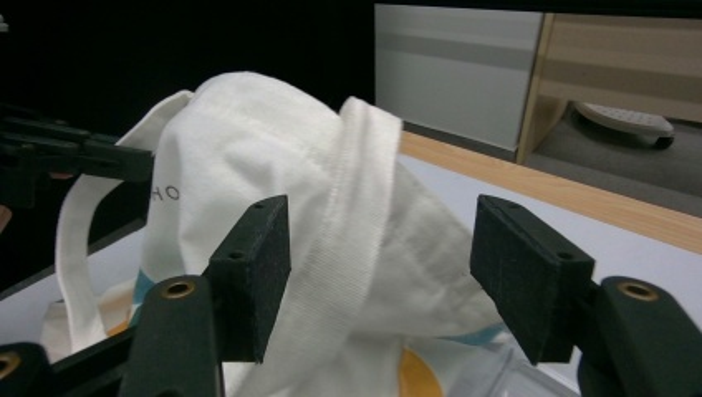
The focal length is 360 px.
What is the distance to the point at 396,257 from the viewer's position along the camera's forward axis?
0.536ft

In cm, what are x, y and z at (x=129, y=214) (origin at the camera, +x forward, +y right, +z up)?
(135.5, -83.4, -6.1)

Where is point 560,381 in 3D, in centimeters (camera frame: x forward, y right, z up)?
(26.6, 15.6, -13.6)

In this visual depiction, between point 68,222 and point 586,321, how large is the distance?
321mm

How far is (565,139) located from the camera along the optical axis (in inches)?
65.63

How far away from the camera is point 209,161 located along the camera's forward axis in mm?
165

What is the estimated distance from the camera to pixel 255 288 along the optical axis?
72mm

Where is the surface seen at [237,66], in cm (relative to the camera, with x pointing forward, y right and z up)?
(140.7, -44.2, 51.6)

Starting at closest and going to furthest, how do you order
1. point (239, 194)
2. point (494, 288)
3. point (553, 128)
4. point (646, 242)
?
point (494, 288), point (239, 194), point (646, 242), point (553, 128)

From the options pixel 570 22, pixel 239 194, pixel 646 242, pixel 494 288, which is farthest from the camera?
pixel 570 22

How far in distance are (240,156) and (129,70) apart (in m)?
1.228

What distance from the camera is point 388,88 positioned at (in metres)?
1.767

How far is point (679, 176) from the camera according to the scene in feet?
4.524

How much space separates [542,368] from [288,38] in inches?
59.60

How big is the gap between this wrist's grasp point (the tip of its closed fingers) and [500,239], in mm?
36

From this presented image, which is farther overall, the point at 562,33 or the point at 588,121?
the point at 588,121

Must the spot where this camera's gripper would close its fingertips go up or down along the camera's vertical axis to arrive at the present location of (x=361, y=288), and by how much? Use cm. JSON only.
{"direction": "down", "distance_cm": 3.0}

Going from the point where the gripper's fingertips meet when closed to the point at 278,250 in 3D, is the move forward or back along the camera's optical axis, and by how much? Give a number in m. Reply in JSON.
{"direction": "back", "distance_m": 0.020}

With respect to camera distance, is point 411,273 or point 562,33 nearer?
point 411,273

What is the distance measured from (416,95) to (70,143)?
5.205 feet

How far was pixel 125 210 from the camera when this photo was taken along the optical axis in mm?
1337

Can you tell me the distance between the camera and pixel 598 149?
5.163 ft

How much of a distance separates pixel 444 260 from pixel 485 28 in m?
1.417

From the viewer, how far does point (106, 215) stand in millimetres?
1293

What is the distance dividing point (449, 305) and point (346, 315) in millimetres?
54

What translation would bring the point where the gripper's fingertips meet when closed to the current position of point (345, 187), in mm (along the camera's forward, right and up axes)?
(40, -11, 11)

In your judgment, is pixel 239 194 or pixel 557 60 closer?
pixel 239 194
